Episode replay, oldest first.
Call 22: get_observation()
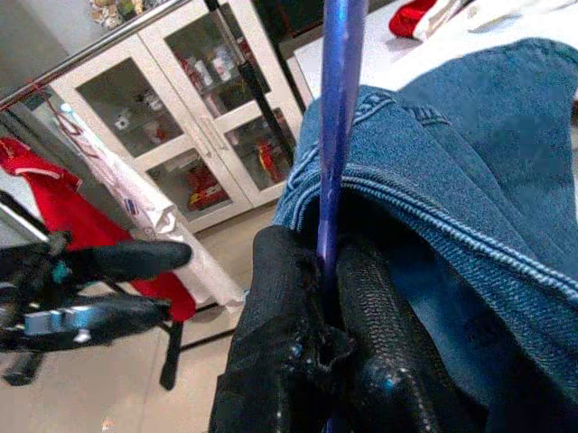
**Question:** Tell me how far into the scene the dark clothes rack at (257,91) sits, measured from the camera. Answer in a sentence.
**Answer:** By my estimate, the dark clothes rack at (257,91) is 81.9 centimetres from the camera.

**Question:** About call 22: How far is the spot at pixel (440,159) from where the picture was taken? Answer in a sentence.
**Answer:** The distance from the camera to the spot at pixel (440,159) is 11.6 centimetres.

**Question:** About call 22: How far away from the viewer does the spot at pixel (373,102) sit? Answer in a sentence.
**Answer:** From where the picture was taken, the spot at pixel (373,102) is about 13.5 centimetres away.

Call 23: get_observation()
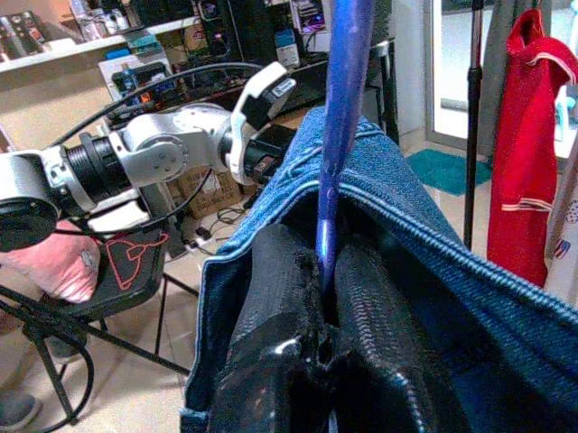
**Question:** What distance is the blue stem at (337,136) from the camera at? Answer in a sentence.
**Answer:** The blue stem at (337,136) is at a depth of 7.3 centimetres.

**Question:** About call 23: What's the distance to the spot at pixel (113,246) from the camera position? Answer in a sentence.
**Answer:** The camera depth at the spot at pixel (113,246) is 114.3 centimetres.

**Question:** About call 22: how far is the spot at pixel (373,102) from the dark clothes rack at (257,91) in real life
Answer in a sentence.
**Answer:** In the real scene, the dark clothes rack at (257,91) and the spot at pixel (373,102) are separated by 72.7 centimetres, point to point.

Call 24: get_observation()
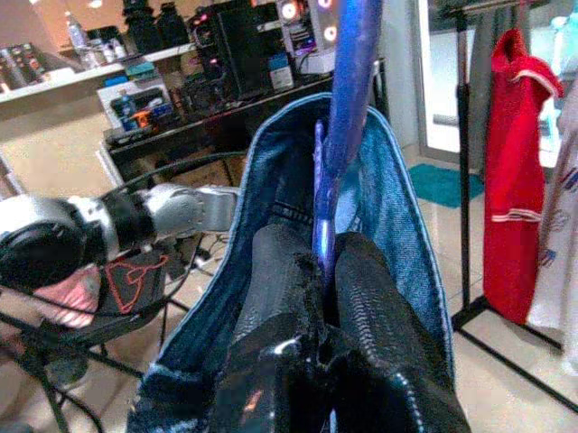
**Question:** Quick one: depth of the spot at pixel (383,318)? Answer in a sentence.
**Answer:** The spot at pixel (383,318) lies at roughly 6.3 centimetres from the camera.

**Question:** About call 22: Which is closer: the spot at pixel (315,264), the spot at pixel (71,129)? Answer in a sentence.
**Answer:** The spot at pixel (315,264) and the spot at pixel (71,129) differ in depth, and the closer of them is the spot at pixel (315,264).

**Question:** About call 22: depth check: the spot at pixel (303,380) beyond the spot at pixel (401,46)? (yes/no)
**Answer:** No

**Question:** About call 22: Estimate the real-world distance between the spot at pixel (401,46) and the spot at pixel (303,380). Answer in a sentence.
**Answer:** The distance of the spot at pixel (401,46) from the spot at pixel (303,380) is about 59.8 centimetres.

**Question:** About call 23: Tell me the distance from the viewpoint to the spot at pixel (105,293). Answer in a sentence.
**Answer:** From where the picture was taken, the spot at pixel (105,293) is about 96.9 centimetres away.

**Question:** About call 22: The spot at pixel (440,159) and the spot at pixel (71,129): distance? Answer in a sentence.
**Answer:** Measured point to point, the spot at pixel (440,159) and the spot at pixel (71,129) are 93.5 centimetres apart.

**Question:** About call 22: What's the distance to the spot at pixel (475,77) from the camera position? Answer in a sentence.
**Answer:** The camera sees the spot at pixel (475,77) at a depth of 18.0 centimetres.

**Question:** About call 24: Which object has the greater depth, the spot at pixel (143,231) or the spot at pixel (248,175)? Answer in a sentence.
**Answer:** Of the pair the spot at pixel (143,231) and the spot at pixel (248,175), the one farther out is the spot at pixel (143,231).

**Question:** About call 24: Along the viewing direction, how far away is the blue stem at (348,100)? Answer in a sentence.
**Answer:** The estimated depth of the blue stem at (348,100) from the camera is 7.3 centimetres.

